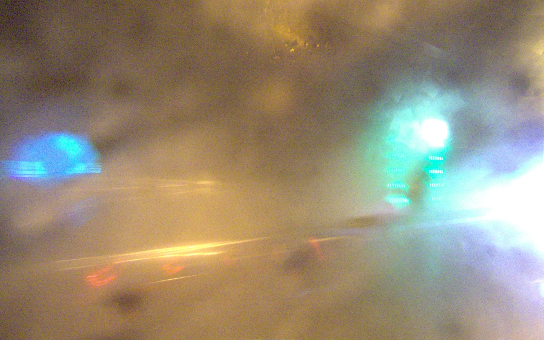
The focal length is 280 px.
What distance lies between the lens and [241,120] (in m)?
6.77

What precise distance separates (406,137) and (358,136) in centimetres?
244

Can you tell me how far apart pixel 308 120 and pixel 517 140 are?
1387 cm

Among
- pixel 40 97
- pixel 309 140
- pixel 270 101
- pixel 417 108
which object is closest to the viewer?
pixel 40 97

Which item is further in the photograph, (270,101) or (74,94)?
(270,101)

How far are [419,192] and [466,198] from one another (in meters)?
3.21

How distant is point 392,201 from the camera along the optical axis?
31.7 feet

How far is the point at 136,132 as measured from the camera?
5.62 metres

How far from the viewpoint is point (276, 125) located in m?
7.25

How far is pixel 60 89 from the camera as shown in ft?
16.3

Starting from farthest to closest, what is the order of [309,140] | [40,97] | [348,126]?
[348,126] > [309,140] > [40,97]

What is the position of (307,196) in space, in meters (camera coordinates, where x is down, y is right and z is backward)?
(0.67, 0.94, -7.82)

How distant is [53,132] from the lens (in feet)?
16.4

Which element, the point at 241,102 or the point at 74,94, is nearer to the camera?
the point at 74,94

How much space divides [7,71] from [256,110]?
4582 millimetres

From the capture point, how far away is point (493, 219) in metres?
9.57

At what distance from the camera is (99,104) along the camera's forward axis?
5291 mm

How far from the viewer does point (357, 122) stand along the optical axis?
8.70m

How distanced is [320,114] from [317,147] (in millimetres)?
909

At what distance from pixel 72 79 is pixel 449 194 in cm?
1260

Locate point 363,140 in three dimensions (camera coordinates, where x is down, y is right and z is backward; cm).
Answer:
(-97, 285, -895)

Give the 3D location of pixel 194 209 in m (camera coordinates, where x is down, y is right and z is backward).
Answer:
(0.35, -0.77, -2.69)

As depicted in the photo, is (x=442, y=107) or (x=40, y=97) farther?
(x=442, y=107)
